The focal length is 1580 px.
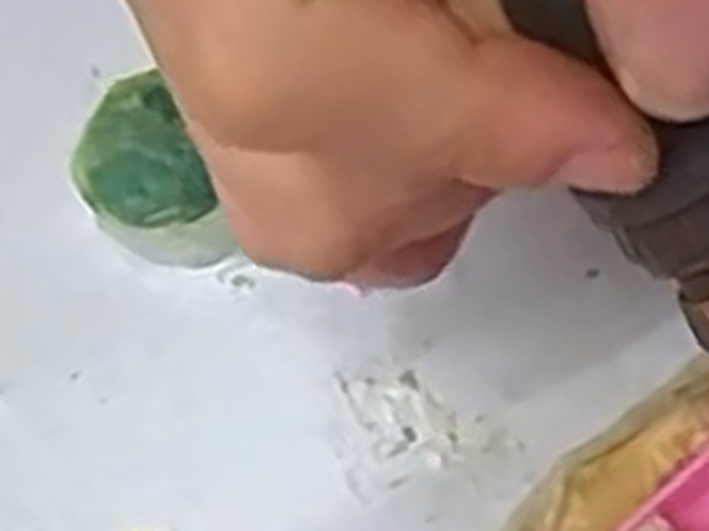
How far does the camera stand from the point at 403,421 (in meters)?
0.279

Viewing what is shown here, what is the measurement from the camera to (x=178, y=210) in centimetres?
28.5

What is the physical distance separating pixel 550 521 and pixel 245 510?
0.071m

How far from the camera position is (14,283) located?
11.88 inches

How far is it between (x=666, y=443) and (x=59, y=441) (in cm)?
11.4

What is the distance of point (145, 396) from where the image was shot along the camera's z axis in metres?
0.289

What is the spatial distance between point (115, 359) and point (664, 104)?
0.497 ft

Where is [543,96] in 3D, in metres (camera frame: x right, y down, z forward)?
(0.019, -0.018, 0.163)

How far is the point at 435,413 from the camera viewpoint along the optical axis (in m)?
0.278

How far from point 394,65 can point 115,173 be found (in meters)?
0.139

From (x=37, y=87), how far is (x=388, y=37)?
0.176m

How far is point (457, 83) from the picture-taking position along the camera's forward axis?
0.526 ft

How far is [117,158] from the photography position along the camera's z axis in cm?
29.1

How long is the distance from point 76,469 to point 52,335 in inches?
1.04

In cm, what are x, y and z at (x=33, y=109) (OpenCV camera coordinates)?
(-6.0, -3.0, 32.0)

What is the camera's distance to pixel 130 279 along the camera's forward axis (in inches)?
11.76

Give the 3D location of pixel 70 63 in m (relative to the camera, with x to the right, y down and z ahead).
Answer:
(-0.054, -0.039, 0.324)

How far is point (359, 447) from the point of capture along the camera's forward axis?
0.278 meters
